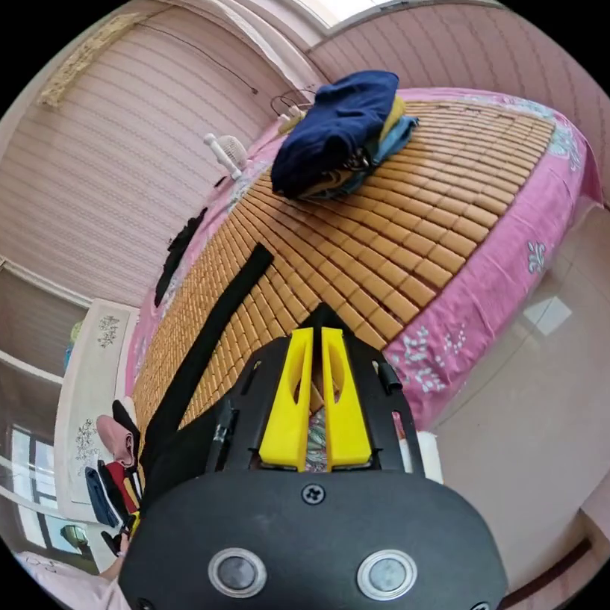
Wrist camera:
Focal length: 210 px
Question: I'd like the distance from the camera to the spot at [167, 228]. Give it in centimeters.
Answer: I'd say 206.7 cm.

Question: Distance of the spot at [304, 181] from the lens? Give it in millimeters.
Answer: 453 mm.

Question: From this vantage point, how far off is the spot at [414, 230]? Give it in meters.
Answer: 0.303 m.

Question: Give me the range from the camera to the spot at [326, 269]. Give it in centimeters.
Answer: I'd say 39.7 cm.

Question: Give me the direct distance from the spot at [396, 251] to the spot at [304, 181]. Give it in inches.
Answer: Around 11.4 in.

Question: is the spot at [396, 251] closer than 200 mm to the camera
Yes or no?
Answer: No

